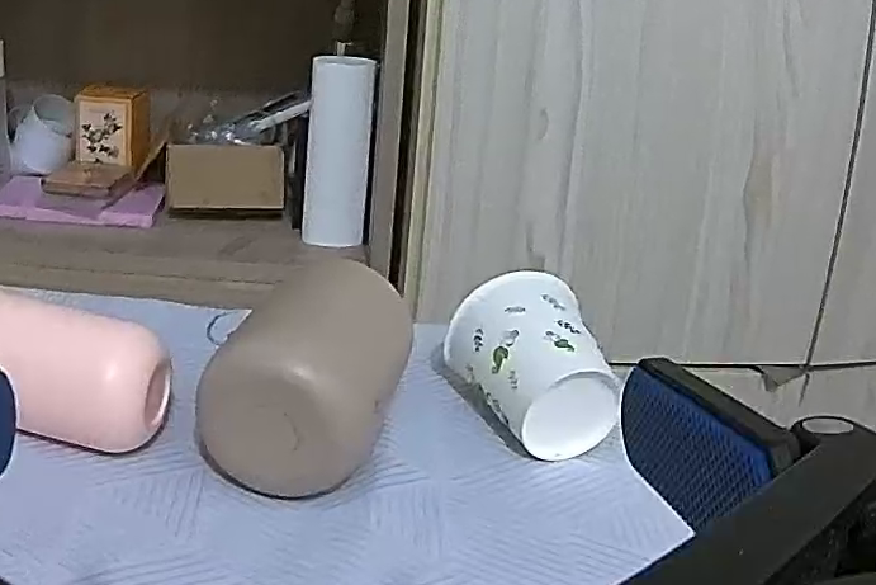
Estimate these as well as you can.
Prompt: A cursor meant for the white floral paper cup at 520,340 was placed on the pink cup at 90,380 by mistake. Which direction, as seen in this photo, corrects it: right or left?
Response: right

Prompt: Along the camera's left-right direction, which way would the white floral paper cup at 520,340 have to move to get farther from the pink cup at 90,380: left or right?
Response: right

